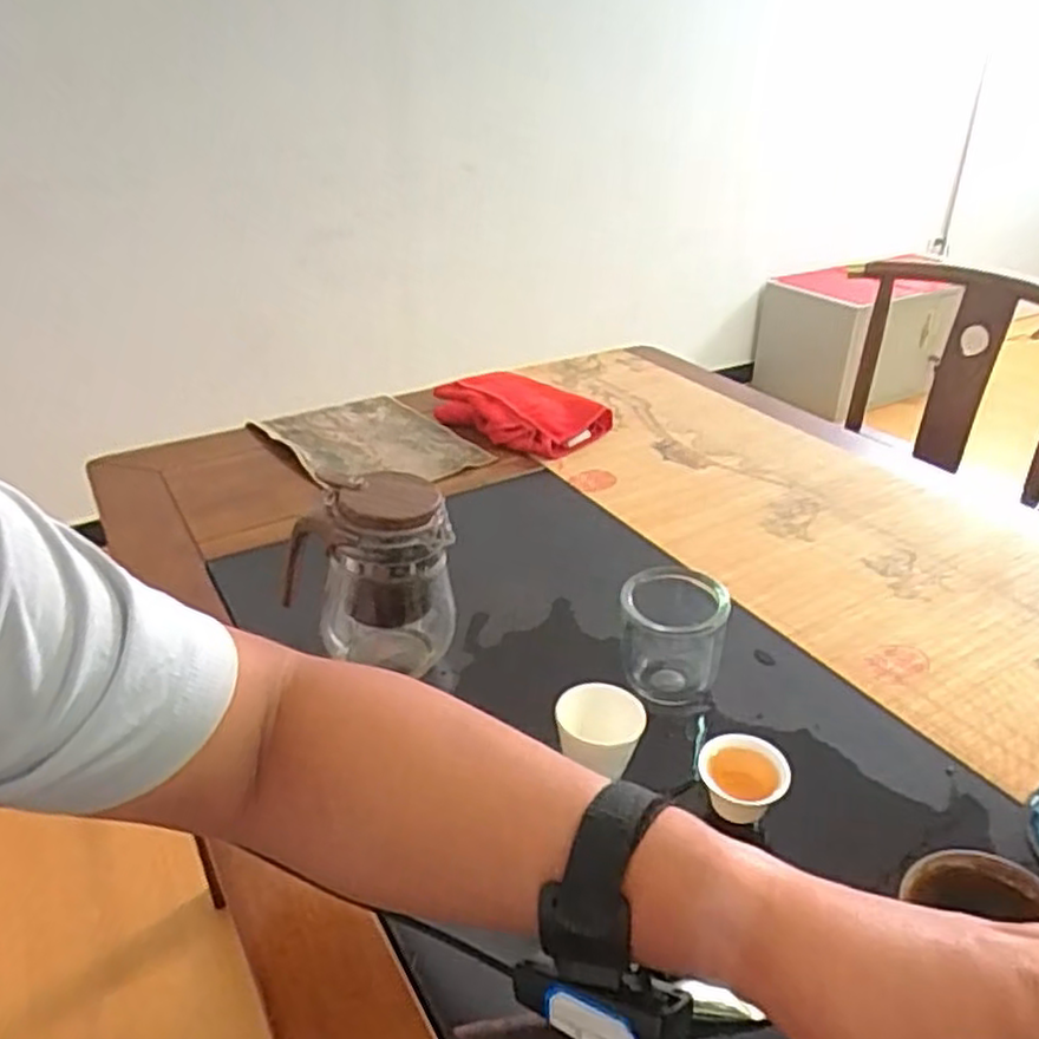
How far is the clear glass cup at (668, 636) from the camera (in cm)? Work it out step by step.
Endpoints: (674, 566), (674, 708)
Real size ~ 10.1 cm
Size in pixels = 708 - 566 = 142 px
Focal length ~ 820 px
Depth = focal length * real size / size in pixels = 820 * 10.1 / 142 = 58.3 cm
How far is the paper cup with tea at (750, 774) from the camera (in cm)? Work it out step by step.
Endpoints: (697, 773), (791, 773)
Real size ~ 5.8 cm
Size in pixels = 791 - 697 = 94 px
Depth = focal length * real size / size in pixels = 820 * 5.8 / 94 = 50.6 cm
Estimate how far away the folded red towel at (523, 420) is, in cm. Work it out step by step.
Endpoints: (441, 385), (595, 440)
Real size ~ 19.5 cm
Size in pixels = sqrt((595 - 441)**2 + (440 - 385)**2) = 164 px
Depth = focal length * real size / size in pixels = 820 * 19.5 / 164 = 97.5 cm
